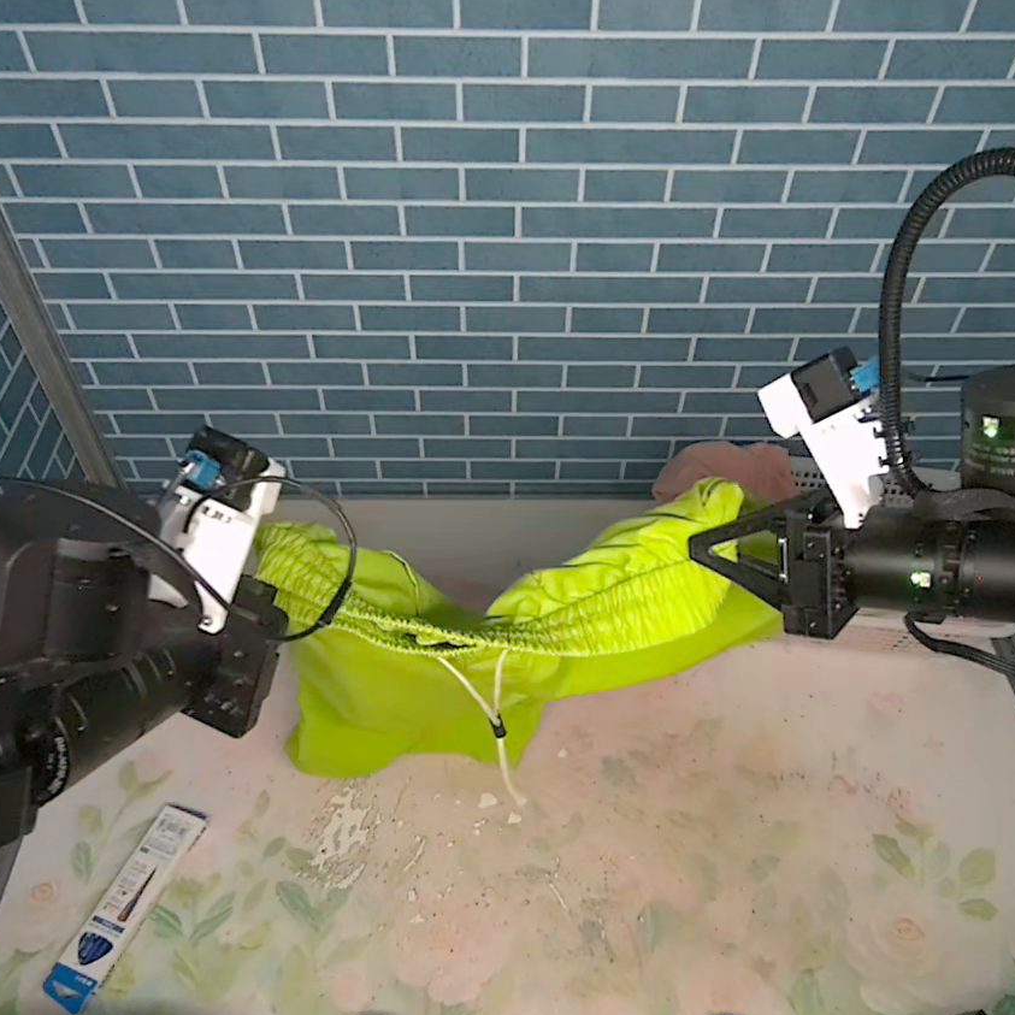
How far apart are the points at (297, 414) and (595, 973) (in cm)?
76.8
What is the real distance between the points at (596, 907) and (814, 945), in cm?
21.2
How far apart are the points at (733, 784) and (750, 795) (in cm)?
2.1
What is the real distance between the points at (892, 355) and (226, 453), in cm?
32.9
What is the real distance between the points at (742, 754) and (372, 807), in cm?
41.5
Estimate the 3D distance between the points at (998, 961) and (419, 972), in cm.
55.5
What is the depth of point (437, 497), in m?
1.303
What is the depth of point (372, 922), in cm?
87.5
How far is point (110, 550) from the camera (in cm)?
32.8
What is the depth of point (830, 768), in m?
0.981
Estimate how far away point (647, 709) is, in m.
1.044
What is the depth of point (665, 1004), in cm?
82.6
